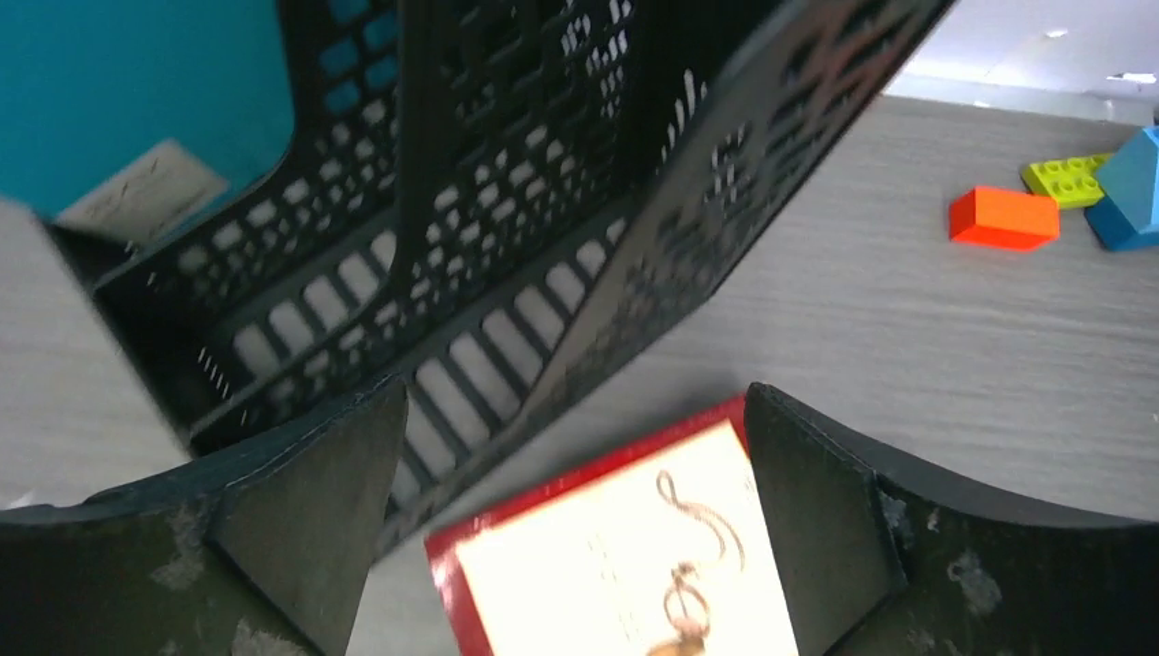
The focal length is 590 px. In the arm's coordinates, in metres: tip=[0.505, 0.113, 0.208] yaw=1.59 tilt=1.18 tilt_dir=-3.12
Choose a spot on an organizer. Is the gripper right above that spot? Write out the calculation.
Organizer: at (569, 253)
Where the gripper would land: (571, 461)
Error right in the image ≈ -0.003 m
Error up in the image ≈ 0.121 m
Image right, in the arm's axes = (cos(yaw), sin(yaw)) = (cos(1.59), sin(1.59)) = (-0.019, 1.000)
Image up, in the arm's axes = (-sin(yaw), cos(yaw)) = (-1.000, -0.019)
Move = error right × image right + error up × image up = -0.003 × (-0.019, 1.000) + 0.121 × (-1.000, -0.019) = (-0.121, -0.005) m
New position = tip + move = (0.505, 0.113) + (-0.121, -0.005) = (0.384, 0.108) m
Length of the move = √((-0.121)² + (-0.005)²) = 0.121 m
Lined up (within 0.02 m)? 0.121 ≥ 0.02, so no
